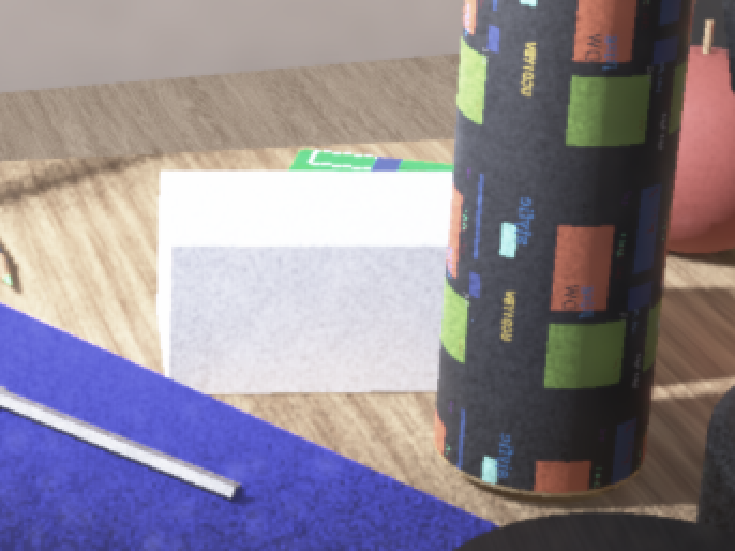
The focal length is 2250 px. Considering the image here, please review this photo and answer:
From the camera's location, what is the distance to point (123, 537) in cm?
48.4

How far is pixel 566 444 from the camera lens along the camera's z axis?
53.5 cm

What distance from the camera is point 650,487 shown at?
0.56 meters

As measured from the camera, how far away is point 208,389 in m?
0.59

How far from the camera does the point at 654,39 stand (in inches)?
19.75

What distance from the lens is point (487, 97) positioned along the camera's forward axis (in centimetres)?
51.2
